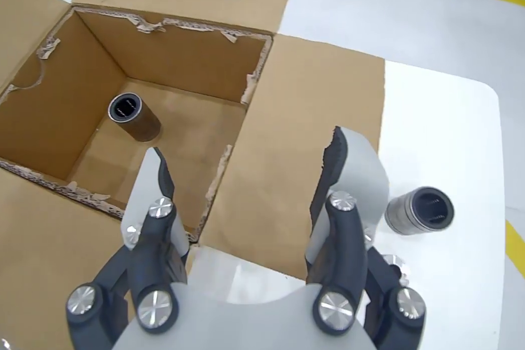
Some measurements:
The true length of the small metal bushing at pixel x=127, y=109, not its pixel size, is 0.084 m.
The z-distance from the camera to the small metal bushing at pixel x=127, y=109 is 0.368 m.
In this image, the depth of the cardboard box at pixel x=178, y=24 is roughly 0.294 m.
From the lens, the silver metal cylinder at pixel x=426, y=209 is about 0.269 m away.
